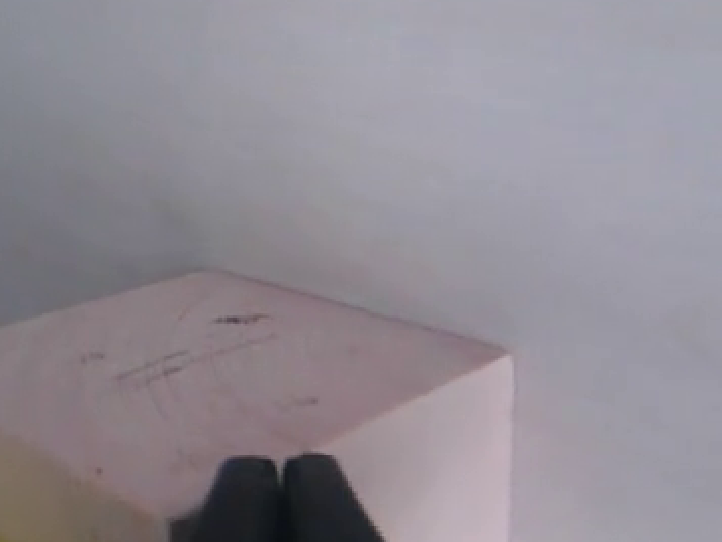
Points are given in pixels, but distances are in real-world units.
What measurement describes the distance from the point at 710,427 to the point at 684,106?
48 mm

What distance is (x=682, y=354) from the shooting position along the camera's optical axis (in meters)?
0.157

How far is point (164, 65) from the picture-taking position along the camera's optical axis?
0.713 ft

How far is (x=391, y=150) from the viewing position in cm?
18.3

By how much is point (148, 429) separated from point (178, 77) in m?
0.098

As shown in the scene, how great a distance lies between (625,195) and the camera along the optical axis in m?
0.157

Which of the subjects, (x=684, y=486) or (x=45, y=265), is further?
(x=45, y=265)

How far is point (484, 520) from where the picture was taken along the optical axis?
0.178m

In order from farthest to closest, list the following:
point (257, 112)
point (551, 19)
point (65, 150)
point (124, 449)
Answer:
point (65, 150) → point (257, 112) → point (551, 19) → point (124, 449)

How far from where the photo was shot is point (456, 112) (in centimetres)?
17.2

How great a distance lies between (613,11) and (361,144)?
0.053 meters

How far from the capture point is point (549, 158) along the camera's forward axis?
0.536 ft

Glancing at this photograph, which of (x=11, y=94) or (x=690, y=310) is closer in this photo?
(x=690, y=310)

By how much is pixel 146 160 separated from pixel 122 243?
0.96 inches

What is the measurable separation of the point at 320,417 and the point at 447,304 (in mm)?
44

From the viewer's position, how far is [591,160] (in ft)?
0.521

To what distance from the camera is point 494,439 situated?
17.5 cm

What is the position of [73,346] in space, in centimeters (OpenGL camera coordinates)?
(-5.0, -1.3, -17.1)

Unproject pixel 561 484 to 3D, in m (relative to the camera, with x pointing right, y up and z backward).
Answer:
(0.034, -0.036, -0.175)

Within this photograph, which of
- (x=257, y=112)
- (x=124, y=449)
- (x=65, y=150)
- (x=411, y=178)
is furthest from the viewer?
(x=65, y=150)

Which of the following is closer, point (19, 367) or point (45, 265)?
point (19, 367)

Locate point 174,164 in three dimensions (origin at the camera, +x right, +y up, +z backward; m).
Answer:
(-0.042, 0.024, -0.222)

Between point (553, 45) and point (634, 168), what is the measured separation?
2.3cm
